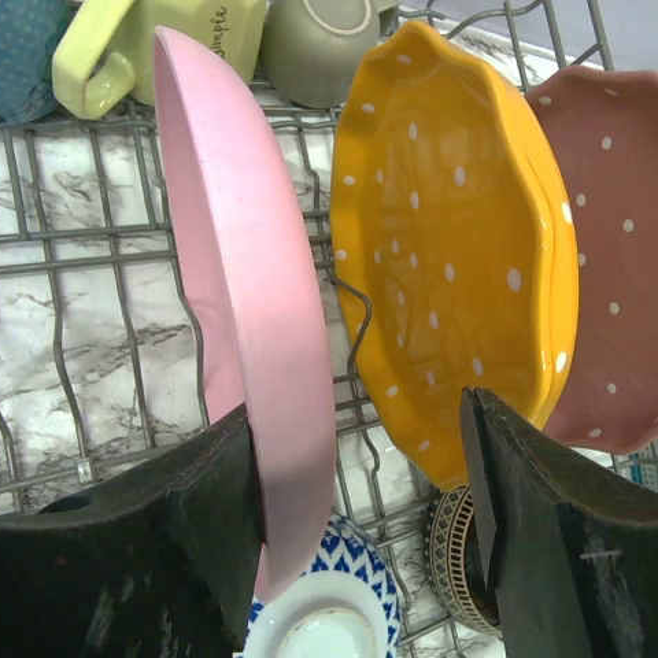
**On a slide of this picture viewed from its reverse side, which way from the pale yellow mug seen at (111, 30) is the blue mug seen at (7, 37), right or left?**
right

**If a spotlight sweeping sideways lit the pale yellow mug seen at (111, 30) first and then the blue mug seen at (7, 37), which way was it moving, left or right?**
left

